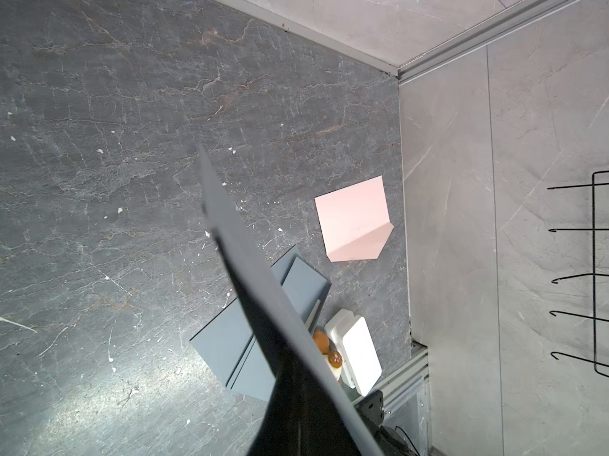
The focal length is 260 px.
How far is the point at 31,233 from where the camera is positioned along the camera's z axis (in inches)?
10.59

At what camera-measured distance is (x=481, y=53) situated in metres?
0.578

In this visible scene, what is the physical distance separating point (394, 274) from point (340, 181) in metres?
0.284

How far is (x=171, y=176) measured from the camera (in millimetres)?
348

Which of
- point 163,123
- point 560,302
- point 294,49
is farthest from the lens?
point 560,302

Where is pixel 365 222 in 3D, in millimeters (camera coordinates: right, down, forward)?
(140, -13, 589)

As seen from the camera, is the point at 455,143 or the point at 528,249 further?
the point at 455,143

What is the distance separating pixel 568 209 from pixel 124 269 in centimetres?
76.0

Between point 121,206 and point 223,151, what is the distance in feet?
0.506

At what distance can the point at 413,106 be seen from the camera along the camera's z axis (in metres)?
0.722

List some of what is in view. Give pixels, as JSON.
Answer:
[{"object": "grey envelope", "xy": [236, 245]}]

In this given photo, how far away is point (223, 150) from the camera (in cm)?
39.0

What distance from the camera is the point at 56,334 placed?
0.284 m

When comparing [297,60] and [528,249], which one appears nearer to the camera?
[297,60]

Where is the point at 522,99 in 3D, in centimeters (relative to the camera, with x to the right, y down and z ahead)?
(45.6, -25.3, 53.2)

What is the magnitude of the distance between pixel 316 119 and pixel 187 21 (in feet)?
0.829

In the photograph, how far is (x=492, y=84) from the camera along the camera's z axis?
56.9 centimetres

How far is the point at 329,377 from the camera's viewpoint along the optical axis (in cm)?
8.8
